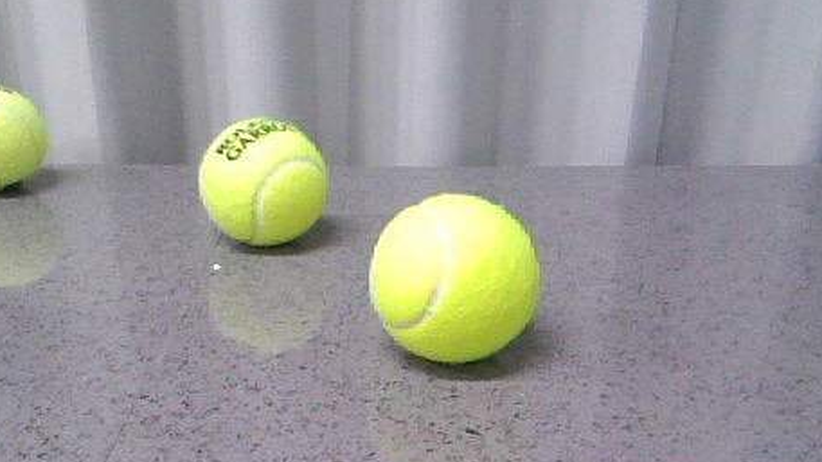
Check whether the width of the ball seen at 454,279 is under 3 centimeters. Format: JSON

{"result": false}

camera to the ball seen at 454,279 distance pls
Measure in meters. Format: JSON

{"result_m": 0.312}

